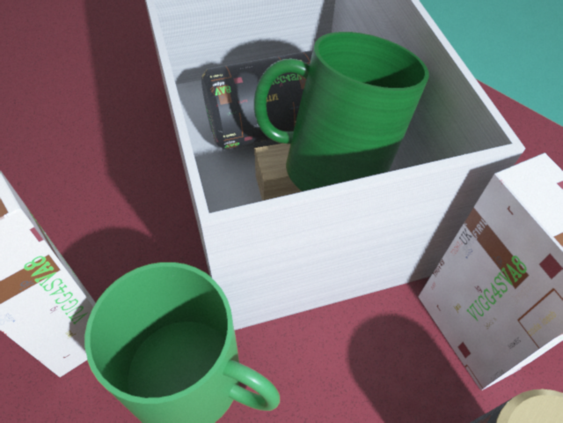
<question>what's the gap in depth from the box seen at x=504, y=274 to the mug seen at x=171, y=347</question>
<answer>88 millimetres.</answer>
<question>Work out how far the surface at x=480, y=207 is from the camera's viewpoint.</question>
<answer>312 millimetres.</answer>
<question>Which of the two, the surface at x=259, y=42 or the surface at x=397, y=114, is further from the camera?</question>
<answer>The surface at x=259, y=42.</answer>
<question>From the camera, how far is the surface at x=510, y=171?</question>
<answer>289 millimetres.</answer>
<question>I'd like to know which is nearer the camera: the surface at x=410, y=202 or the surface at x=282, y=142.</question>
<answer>The surface at x=410, y=202.</answer>
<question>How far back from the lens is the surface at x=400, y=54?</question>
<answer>395 millimetres.</answer>
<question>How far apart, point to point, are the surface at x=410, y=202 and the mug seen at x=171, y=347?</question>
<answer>221 millimetres.</answer>
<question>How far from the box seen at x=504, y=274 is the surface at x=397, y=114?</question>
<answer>129 millimetres.</answer>
